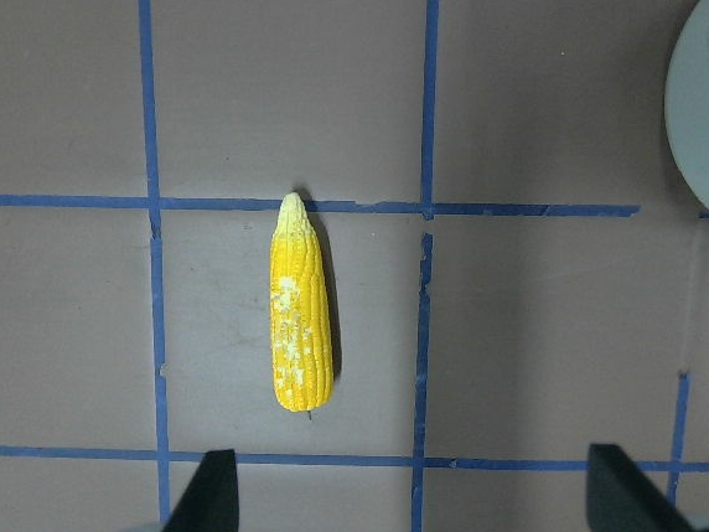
Depth to the spot at pixel column 681, row 365, please.
Around 51.9 cm

Where along the depth axis is the spot at pixel column 657, row 455, counting from the camera?
Around 53.5 cm

does the camera sit more than 40 cm from the spot at pixel column 10, row 421
(yes/no)
Yes

